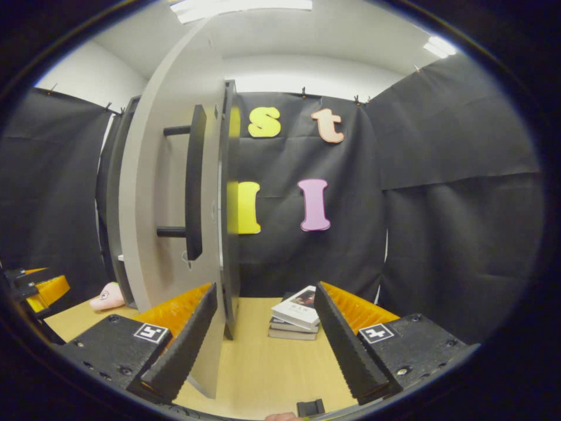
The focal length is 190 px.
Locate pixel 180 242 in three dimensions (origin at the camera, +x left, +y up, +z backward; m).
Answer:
(0.105, -0.038, -0.173)

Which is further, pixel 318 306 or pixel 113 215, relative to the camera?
pixel 113 215

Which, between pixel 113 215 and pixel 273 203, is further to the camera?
pixel 273 203

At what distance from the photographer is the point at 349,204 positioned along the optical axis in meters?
0.945

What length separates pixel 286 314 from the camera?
1.719ft

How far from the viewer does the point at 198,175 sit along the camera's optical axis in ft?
0.433

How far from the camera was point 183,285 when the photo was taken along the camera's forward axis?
165mm

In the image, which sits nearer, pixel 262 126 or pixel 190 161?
pixel 190 161

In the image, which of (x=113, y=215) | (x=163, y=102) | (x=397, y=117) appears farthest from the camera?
(x=397, y=117)

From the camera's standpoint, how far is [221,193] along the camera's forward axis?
17.01 inches

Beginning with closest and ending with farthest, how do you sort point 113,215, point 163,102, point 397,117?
point 163,102 → point 113,215 → point 397,117

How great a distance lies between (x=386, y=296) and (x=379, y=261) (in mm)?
248

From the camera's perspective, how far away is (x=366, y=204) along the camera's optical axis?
924mm

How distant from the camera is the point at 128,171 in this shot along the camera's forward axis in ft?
0.287

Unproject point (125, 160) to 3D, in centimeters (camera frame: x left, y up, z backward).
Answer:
(10.0, 3.9, -8.6)

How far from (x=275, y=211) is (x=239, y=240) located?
23.7cm

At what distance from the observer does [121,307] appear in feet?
1.422

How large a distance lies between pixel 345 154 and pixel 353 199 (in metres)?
0.281

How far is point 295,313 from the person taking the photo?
53.1 centimetres

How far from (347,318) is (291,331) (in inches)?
22.31

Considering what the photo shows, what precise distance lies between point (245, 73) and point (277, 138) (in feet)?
2.420

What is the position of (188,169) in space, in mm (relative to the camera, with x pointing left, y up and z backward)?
(66, 34, -120)

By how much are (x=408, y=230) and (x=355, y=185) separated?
39.1 centimetres
